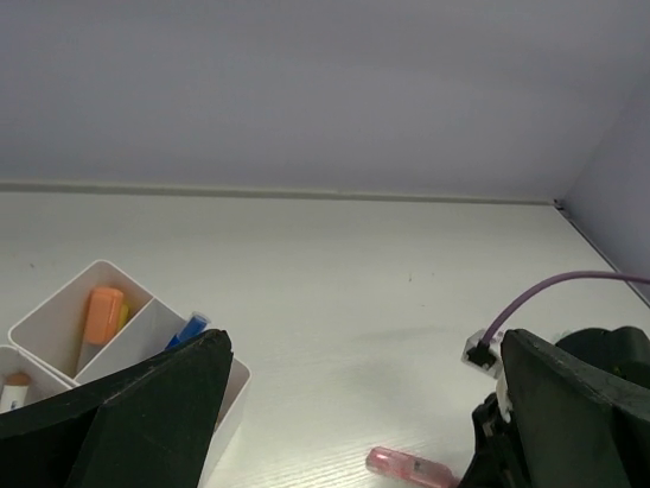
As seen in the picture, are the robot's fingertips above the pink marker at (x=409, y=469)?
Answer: Yes.
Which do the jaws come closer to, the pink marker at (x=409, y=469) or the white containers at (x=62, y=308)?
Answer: The white containers.
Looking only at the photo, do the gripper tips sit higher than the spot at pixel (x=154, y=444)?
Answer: Yes.
